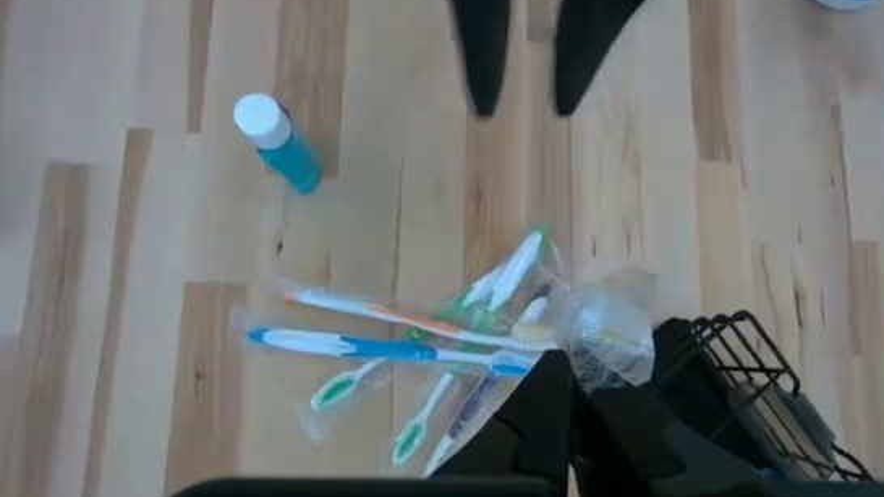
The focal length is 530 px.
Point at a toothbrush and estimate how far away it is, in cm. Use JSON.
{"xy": [412, 434], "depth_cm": 33.9}
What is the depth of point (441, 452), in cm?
34.2
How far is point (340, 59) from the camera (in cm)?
37.1
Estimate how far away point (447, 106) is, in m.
0.379
